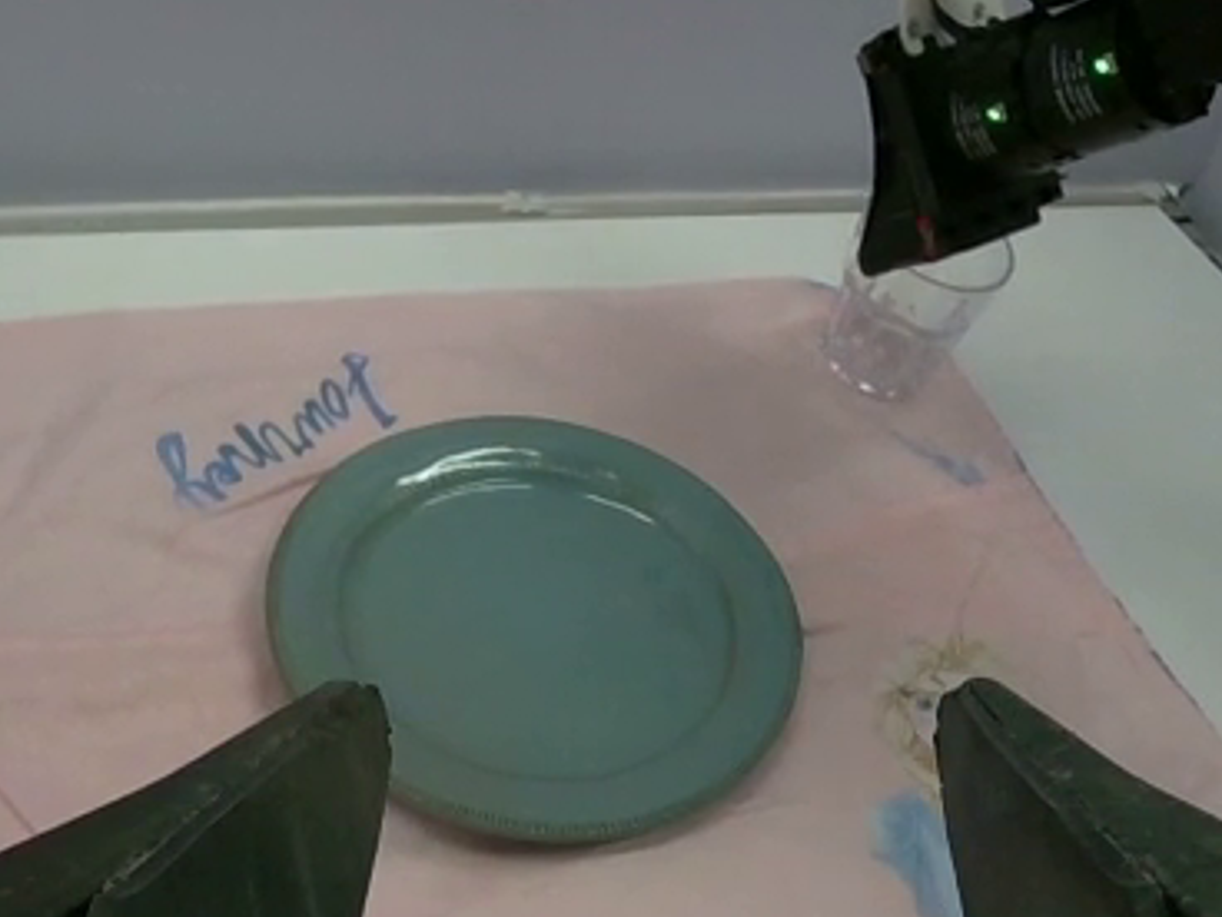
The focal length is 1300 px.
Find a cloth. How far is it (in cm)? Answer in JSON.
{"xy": [44, 503], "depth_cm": 52.4}
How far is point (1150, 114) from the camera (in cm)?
46.7
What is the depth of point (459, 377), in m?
0.638
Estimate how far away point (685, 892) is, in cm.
48.1
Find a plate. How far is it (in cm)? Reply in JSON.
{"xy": [566, 616], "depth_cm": 54.4}
